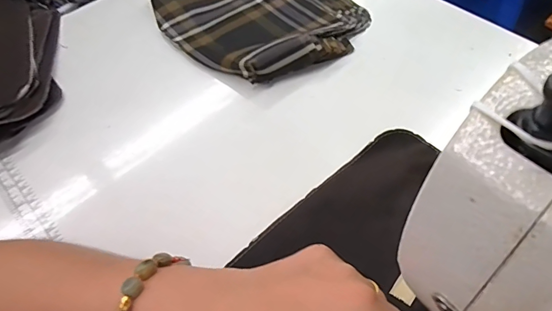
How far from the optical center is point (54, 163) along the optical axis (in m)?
0.410

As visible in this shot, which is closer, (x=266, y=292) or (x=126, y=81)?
(x=266, y=292)

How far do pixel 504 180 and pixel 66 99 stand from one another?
458mm

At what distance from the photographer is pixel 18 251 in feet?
0.947

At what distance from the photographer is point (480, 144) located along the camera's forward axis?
99 mm

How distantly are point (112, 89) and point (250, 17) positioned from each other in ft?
0.593

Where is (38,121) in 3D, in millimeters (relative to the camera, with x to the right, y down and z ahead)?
(-233, -33, 439)

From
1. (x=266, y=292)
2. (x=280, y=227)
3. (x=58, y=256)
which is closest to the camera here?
(x=266, y=292)

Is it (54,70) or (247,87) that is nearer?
(247,87)

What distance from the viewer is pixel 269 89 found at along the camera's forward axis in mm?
434

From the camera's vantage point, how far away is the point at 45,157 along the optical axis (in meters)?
0.417

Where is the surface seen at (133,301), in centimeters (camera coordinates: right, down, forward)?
(-7.4, 7.8, 22.5)

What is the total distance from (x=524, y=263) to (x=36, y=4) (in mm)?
641

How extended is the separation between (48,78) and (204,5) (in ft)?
0.632

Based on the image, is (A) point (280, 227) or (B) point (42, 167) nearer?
(A) point (280, 227)

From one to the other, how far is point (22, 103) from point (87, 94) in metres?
0.057

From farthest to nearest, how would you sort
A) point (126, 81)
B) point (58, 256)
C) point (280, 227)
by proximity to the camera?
point (126, 81) → point (280, 227) → point (58, 256)

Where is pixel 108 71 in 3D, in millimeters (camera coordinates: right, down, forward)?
(-178, -91, 467)

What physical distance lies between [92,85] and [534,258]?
0.464 m

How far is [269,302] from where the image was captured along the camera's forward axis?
21.5 cm

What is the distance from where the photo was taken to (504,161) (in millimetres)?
95

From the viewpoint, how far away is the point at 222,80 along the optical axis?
45.0cm

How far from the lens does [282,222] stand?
0.332 m
